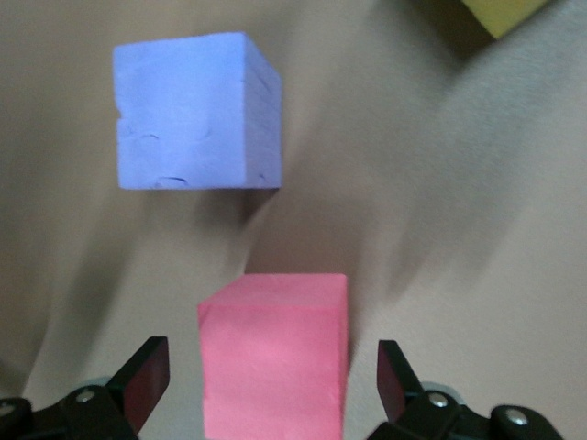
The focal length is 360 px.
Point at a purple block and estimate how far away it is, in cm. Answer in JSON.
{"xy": [194, 112], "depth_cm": 14.5}
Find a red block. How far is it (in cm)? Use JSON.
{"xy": [276, 362], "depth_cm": 14.4}
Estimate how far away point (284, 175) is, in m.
0.20
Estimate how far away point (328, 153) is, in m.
0.19
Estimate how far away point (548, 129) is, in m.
0.17
